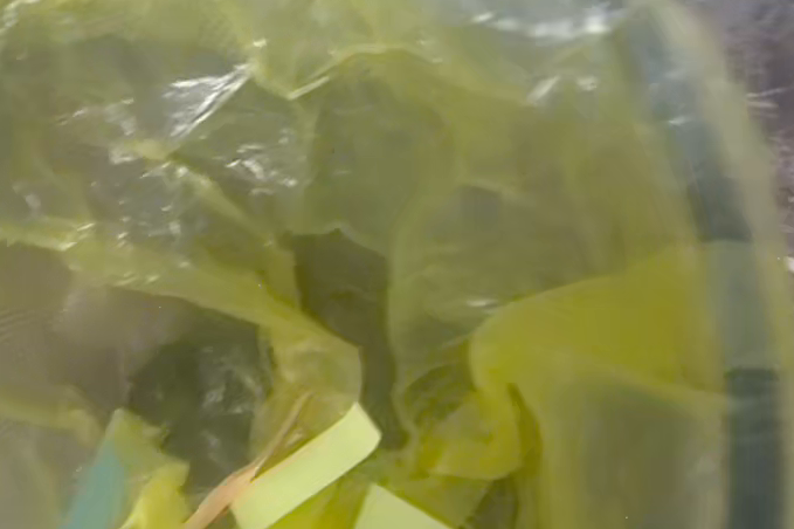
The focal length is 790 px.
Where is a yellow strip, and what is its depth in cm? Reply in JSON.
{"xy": [346, 444], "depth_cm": 32.7}
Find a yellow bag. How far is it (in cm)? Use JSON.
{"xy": [183, 141], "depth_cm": 27.4}
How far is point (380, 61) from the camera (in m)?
0.203
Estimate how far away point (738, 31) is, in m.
0.429
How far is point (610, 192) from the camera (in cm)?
14.1
